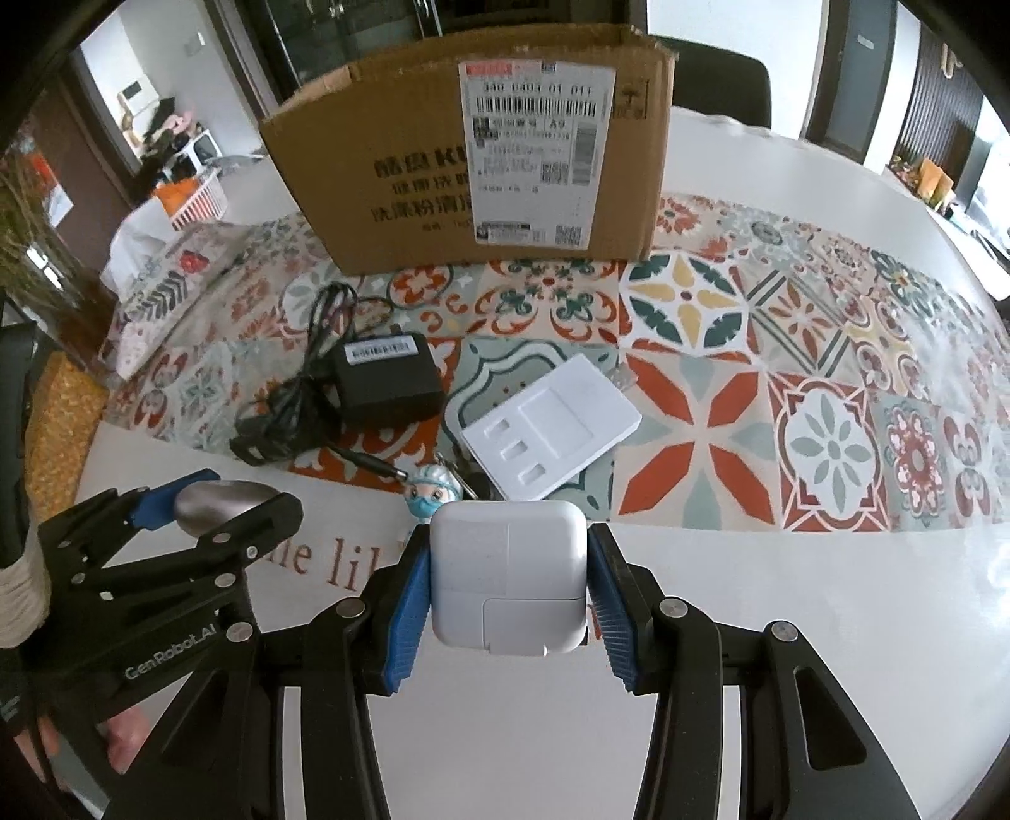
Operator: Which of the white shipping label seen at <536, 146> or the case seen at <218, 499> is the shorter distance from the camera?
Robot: case
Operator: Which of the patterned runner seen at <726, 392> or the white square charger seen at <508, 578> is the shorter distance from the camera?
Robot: white square charger
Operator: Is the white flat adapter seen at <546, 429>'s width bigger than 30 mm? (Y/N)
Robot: Y.
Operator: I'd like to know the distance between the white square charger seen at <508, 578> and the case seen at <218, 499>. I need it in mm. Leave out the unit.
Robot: 135
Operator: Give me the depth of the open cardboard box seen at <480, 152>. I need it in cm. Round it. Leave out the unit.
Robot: 17
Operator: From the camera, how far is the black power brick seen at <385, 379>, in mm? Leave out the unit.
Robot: 184
